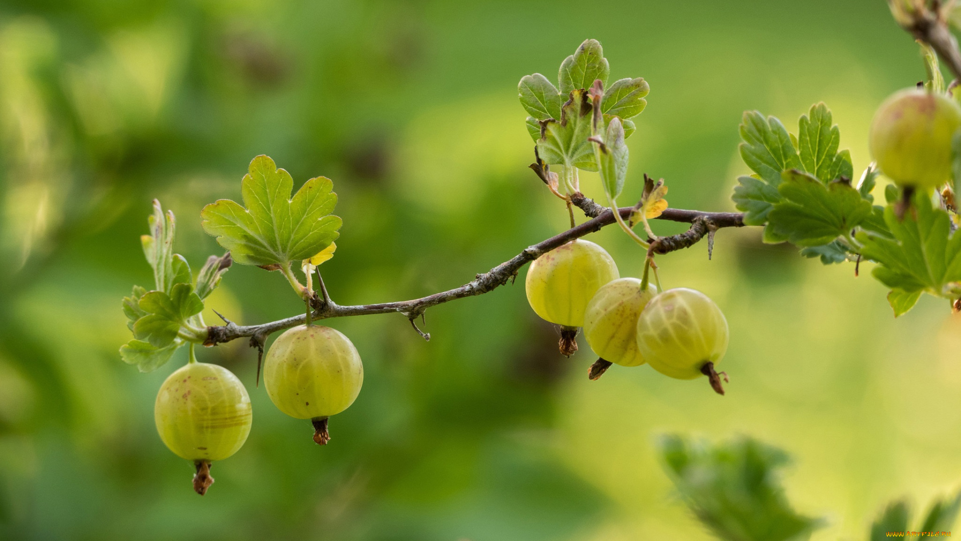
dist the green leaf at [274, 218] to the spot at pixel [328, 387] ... 2.9cm
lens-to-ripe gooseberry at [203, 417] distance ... 16.3cm
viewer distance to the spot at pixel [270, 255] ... 16.1cm
